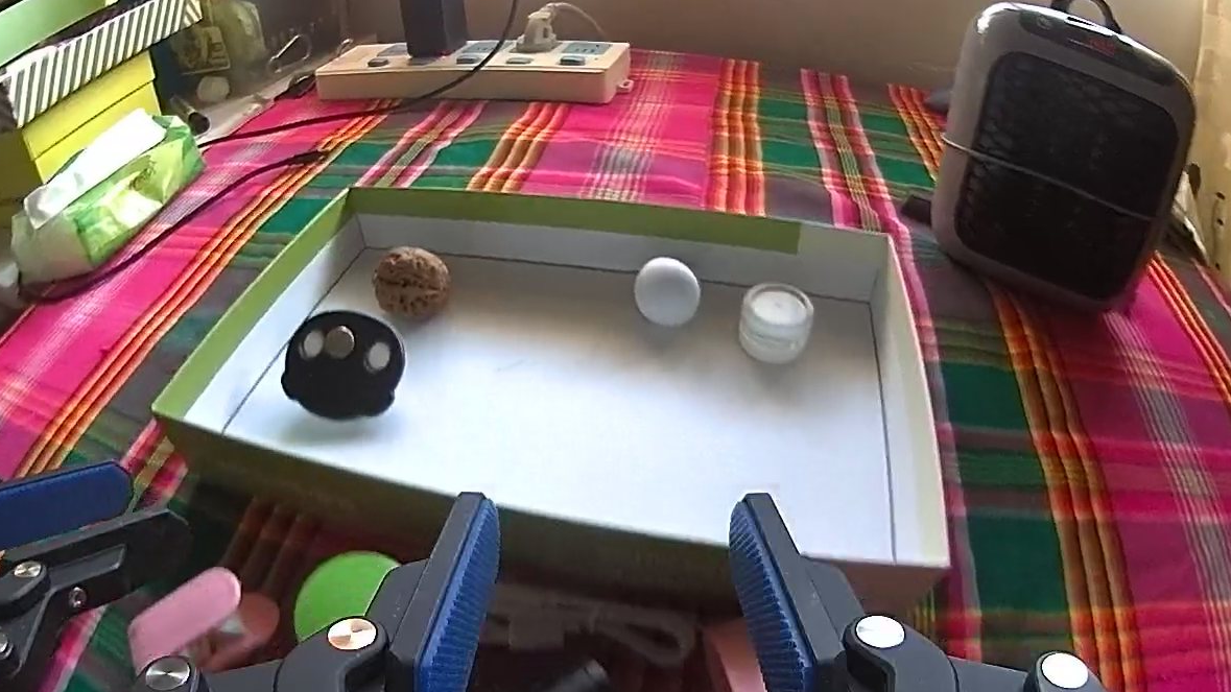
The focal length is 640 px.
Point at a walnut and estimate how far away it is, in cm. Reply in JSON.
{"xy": [410, 276], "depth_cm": 24.0}
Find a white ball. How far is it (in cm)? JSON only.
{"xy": [666, 291], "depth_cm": 24.1}
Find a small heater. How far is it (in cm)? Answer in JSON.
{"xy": [1068, 161], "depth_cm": 21.5}
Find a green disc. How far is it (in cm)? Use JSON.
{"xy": [342, 591], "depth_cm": 14.0}
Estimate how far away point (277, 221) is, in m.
0.323
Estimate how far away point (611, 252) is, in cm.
26.9
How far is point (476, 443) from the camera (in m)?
0.210
